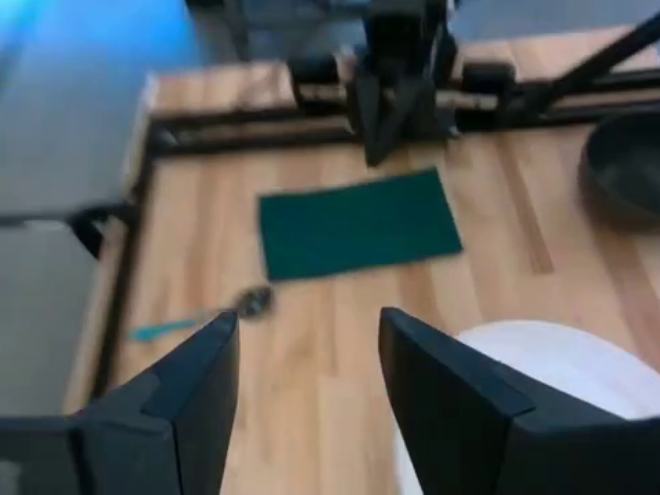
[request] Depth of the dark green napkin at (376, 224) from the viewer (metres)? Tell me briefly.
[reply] Measured from the camera, the dark green napkin at (376, 224) is 0.539 metres away.
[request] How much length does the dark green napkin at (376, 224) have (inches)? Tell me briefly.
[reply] From one end to the other, the dark green napkin at (376, 224) is roughly 8.9 inches.
